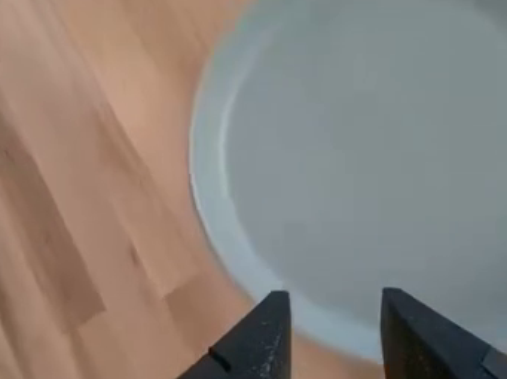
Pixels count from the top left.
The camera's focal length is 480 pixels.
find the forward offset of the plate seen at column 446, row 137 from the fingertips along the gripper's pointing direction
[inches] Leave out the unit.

4.4

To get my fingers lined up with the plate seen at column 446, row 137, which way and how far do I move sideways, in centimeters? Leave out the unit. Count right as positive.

5.6

